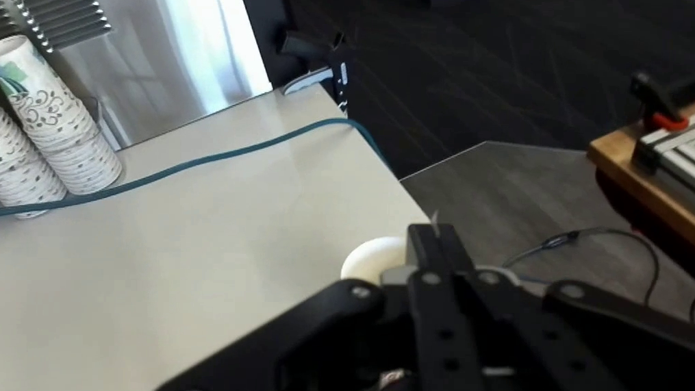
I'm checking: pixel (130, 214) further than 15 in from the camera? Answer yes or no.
yes
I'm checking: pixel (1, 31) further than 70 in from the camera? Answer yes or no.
no
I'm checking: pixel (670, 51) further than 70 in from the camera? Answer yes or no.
yes
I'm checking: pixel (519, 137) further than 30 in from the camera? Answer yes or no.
yes
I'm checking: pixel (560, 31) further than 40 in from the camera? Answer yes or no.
yes
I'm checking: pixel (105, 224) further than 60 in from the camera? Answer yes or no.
no
